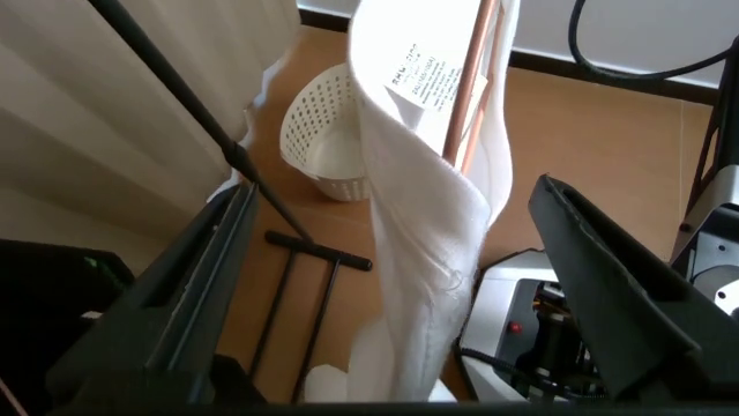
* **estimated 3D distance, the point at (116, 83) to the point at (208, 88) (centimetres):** 39.2
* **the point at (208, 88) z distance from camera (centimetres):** 116.6
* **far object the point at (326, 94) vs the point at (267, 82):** point at (267, 82)
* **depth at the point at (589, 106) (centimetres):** 148.5
